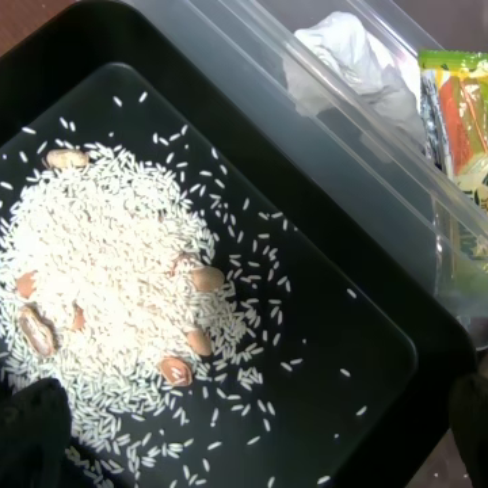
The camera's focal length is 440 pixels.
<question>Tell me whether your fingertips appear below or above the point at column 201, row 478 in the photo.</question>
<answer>above</answer>
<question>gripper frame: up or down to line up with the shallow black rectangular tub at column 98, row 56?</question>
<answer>up</answer>
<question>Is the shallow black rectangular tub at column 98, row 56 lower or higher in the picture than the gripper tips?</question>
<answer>higher</answer>
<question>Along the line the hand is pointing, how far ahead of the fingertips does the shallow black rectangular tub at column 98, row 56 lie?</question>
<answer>about 19 cm</answer>
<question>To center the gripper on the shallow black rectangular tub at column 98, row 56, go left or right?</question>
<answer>left</answer>
